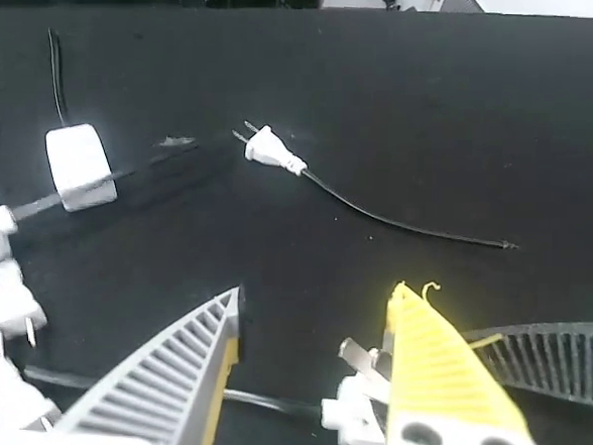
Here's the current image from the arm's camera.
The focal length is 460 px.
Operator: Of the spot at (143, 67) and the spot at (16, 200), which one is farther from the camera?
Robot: The spot at (143, 67).
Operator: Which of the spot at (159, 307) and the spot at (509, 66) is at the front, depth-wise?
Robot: The spot at (159, 307).
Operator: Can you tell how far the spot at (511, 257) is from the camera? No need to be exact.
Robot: 277 millimeters.
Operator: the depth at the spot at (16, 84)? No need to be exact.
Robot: 327 millimeters.
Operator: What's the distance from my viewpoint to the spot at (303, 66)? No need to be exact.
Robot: 374 millimeters.
